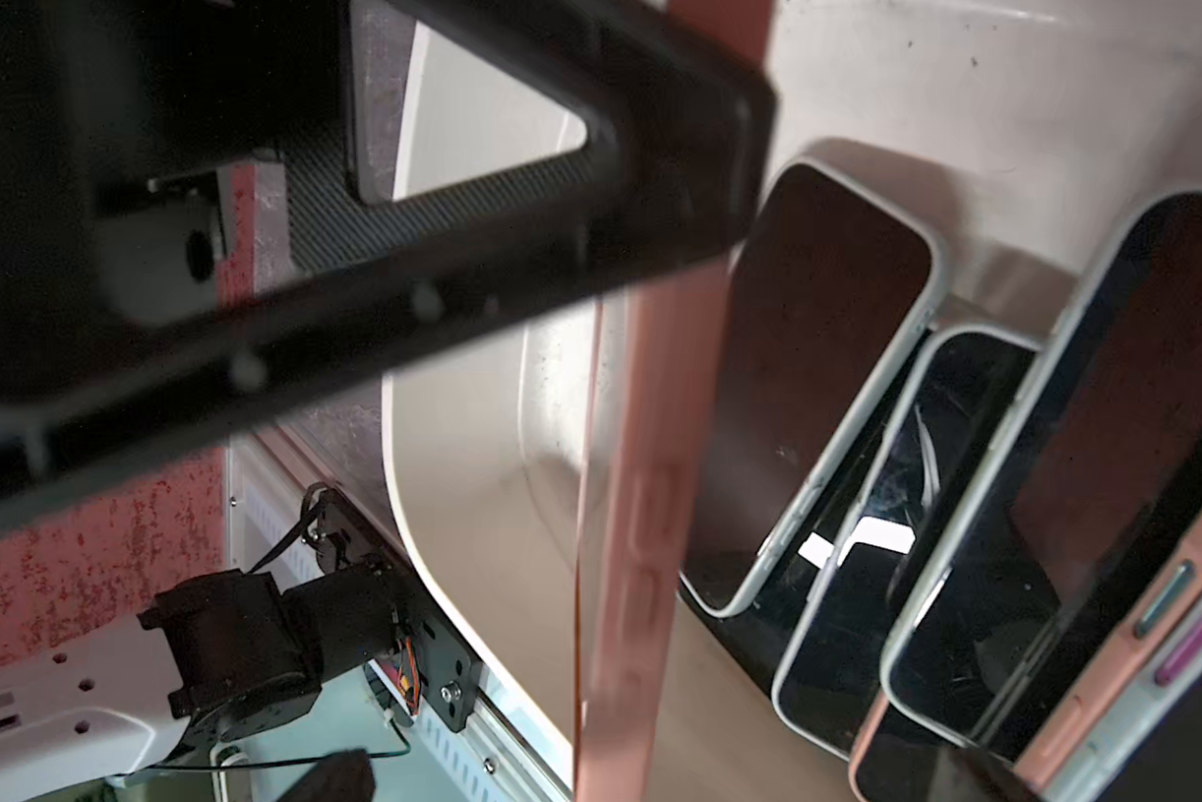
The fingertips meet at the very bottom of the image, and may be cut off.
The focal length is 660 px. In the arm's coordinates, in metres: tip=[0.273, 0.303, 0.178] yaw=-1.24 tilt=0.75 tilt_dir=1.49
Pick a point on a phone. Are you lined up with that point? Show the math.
Phone: pixel (1190, 341)
Where the gripper would land if lowered straight down: (946, 534)
Gap right in the picture ≈ 0.049 m
Gap up in the picture ≈ 0.055 m
Picture right, in the arm's axes = (cos(yaw), sin(yaw)) = (cos(-1.24), sin(-1.24)) = (0.325, -0.946)
Picture up, in the arm's axes = (-sin(yaw), cos(yaw)) = (0.946, 0.325)
Move = gap right * picture right + gap up * picture up = 0.049 * (0.325, -0.946) + 0.055 * (0.946, 0.325) = (0.068, -0.028) m
Target = tip + move = (0.273, 0.303) + (0.068, -0.028) = (0.341, 0.275) m
Length of the move = sqrt(0.068^2 + (-0.028)^2) = 0.074 m
Lined up (within 0.02 m)? 0.074 >= 0.02, so no
